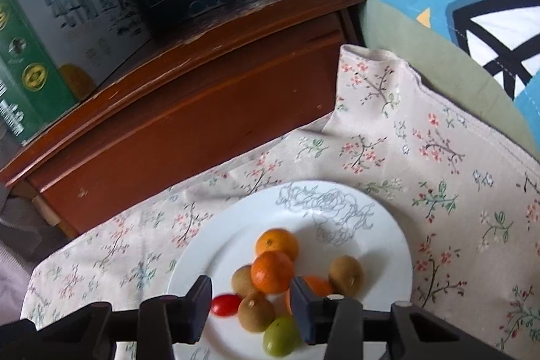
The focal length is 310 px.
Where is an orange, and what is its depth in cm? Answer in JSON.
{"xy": [272, 271], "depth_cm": 21.6}
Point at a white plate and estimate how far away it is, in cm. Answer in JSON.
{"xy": [335, 220], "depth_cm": 26.4}
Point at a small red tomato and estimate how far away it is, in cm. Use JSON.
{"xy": [225, 305], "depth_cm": 23.7}
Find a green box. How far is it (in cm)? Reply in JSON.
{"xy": [42, 30], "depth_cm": 23.7}
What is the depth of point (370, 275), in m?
0.215
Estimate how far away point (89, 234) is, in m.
0.419
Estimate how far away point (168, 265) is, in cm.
32.2
